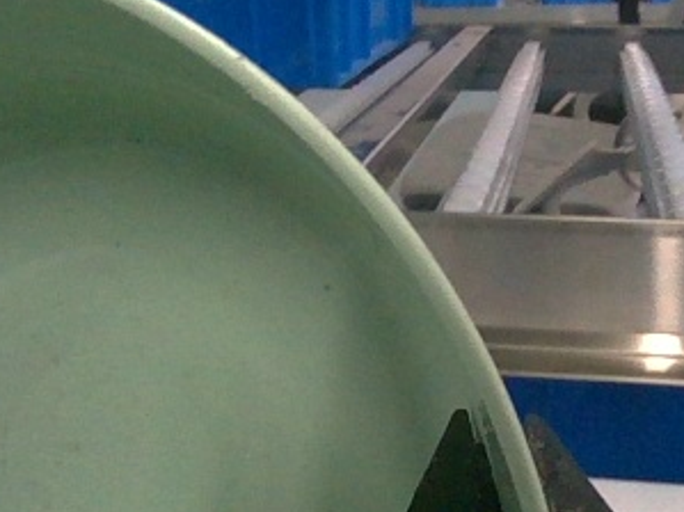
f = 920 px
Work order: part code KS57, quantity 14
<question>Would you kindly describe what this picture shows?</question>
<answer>A close-up of a pale green bowl or dish with its rim between dark gripper fingertips, with a metal frame holding silvery bars and some blue plastic behind it.</answer>
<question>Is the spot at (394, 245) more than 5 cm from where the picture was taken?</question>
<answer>yes</answer>
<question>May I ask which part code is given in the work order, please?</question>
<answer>KS57</answer>
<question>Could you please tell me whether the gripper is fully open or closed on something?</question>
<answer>Closed on the dish's rim</answer>
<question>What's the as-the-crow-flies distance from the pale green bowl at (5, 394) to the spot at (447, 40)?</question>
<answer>123.0 cm</answer>
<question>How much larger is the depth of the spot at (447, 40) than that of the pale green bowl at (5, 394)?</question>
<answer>117.0 cm</answer>
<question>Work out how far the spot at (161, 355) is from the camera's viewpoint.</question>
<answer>12.2 cm</answer>
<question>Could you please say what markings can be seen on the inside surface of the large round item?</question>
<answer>A few small dark specks</answer>
